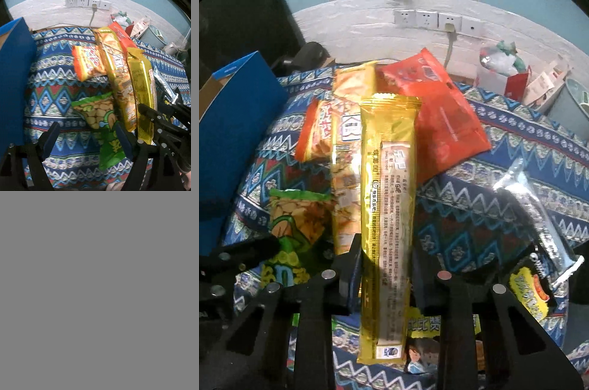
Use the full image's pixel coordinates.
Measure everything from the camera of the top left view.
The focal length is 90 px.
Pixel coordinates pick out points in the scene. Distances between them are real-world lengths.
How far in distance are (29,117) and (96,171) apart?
184mm

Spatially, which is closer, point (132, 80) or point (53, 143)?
point (53, 143)

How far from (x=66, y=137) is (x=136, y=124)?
0.465ft

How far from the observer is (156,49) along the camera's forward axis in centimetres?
25.3

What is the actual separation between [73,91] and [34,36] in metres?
0.217

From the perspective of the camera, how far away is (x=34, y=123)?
14.6 cm

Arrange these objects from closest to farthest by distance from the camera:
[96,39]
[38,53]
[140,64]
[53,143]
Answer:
[53,143] < [140,64] < [96,39] < [38,53]

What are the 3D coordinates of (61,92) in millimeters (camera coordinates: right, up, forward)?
(-63, 6, 160)

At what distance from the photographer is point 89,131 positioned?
0.541 ft

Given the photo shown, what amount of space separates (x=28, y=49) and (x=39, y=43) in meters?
0.056

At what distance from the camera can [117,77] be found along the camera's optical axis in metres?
0.152

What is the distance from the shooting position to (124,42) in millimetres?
180

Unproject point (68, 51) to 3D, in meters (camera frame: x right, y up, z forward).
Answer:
(-0.058, 0.101, 0.182)

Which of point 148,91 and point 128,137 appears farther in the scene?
point 148,91

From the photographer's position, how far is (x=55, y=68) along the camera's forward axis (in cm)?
16.7

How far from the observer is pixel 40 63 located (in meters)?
0.171

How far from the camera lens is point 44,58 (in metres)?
0.173
